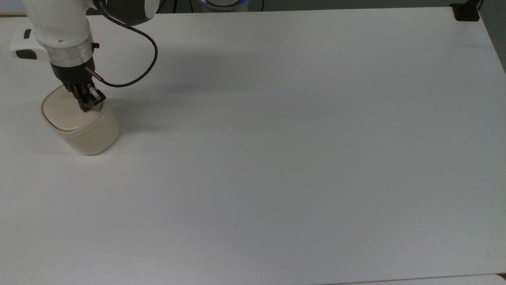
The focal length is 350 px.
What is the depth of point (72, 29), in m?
0.561
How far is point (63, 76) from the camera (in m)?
0.648
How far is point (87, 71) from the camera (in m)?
0.659
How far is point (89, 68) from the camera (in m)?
0.661
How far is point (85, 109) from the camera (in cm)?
78.1
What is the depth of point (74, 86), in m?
0.693
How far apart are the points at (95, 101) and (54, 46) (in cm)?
14.6
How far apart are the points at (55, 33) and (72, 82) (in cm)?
12.7
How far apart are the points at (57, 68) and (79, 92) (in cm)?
8.7
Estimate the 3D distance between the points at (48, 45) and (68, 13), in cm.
8.0
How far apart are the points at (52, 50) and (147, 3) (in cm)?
17.4
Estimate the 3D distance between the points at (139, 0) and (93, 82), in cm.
21.3
